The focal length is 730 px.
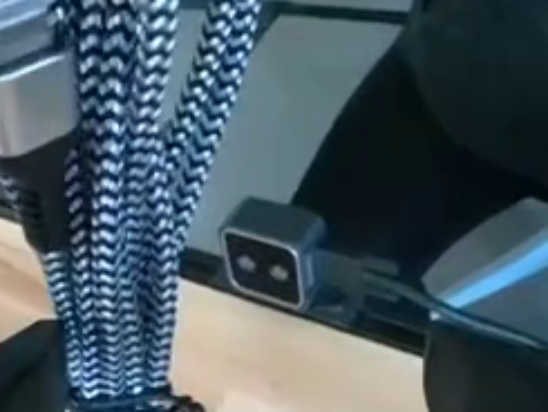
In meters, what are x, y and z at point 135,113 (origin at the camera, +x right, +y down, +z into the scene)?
(-0.017, -0.011, 0.086)

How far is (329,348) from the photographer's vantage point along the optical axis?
0.363 m

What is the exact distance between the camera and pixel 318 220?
0.358 m

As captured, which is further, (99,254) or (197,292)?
(197,292)

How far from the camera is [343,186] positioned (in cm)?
87.9

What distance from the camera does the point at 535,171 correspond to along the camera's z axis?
29.84 inches

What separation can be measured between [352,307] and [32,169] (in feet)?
0.966

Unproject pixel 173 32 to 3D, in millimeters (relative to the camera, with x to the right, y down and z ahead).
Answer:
(-12, -20, 84)

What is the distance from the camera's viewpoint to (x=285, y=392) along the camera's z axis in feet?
1.143

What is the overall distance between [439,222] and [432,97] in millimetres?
151

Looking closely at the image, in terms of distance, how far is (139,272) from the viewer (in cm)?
9.5

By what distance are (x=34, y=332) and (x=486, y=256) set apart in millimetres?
1114

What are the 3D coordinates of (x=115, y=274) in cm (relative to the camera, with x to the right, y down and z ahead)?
(-2.1, 0.9, 9.3)

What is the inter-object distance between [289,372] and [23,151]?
0.290m

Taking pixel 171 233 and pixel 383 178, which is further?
pixel 383 178

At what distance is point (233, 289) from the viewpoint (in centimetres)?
40.0

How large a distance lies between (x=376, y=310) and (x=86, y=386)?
0.273 meters

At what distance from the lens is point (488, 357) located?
0.093m

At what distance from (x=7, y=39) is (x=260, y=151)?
1.833 metres

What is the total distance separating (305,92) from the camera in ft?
6.780

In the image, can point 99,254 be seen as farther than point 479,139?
No

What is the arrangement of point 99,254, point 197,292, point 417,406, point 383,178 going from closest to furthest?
1. point 99,254
2. point 417,406
3. point 197,292
4. point 383,178

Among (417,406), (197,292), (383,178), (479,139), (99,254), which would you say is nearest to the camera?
(99,254)
